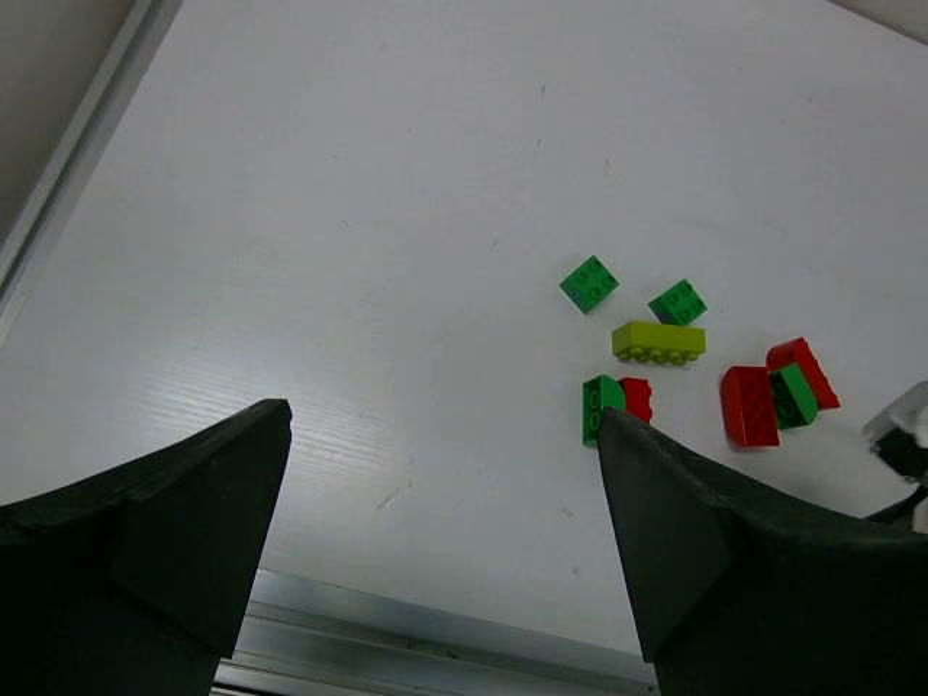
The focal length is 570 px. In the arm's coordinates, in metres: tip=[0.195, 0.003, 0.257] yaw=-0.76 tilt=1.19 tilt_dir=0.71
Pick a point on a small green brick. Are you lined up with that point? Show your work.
Small green brick: at (587, 286)
Spot straight below the gripper: (365, 481)
Gap right in the image ~ 0.158 m
Gap up in the image ~ 0.150 m
Image right, in the arm's axes = (cos(yaw), sin(yaw)) = (cos(-0.76), sin(-0.76)) = (0.725, -0.689)
Image up, in the arm's axes = (-sin(yaw), cos(yaw)) = (0.689, 0.725)
Move = gap right * image right + gap up * image up = 0.158 * (0.725, -0.689) + 0.150 * (0.689, 0.725) = (0.218, 0.000) m
Target = tip + move = (0.195, 0.003) + (0.218, 0.000) = (0.413, 0.003) m
Distance to move = sqrt(0.218**2 + 0.000**2) = 0.218 m
Lined up (within 0.02 m)? 0.218 >= 0.02, so no
